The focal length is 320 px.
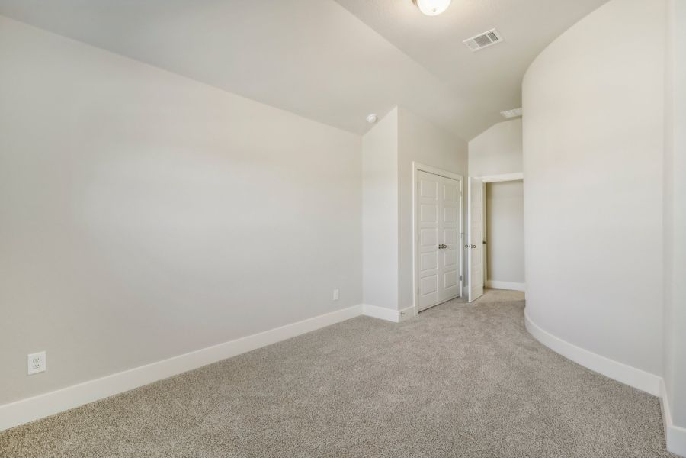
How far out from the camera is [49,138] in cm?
202

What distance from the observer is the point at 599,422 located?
1.85 metres

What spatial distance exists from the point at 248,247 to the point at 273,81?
1581 mm

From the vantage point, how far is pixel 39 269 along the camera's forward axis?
198 centimetres

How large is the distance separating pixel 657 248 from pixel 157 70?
3.82m

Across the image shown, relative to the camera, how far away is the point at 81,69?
84.0 inches

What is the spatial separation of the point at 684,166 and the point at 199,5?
2970mm

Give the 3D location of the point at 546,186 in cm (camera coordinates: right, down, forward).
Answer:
(197, -41, 305)

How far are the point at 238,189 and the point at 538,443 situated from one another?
9.33 ft

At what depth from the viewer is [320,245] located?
3.73 meters

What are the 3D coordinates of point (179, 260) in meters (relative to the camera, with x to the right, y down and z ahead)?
(-1.35, 0.26, 2.60)

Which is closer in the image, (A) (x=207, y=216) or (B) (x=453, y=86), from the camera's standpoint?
(A) (x=207, y=216)

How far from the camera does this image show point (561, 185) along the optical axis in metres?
2.83

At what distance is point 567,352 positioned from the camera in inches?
109

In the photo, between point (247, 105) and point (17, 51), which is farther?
point (247, 105)

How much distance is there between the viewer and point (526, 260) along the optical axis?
3549 mm

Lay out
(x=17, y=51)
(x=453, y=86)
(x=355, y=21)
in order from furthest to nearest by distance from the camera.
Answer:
1. (x=453, y=86)
2. (x=355, y=21)
3. (x=17, y=51)

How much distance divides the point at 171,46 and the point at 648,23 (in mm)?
3349

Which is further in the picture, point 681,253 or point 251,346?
point 251,346

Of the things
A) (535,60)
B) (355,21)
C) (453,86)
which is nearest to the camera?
(355,21)

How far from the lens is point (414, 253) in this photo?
414 cm

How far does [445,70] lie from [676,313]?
2933 millimetres

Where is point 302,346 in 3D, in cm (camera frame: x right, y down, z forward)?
(-40, 116, 312)
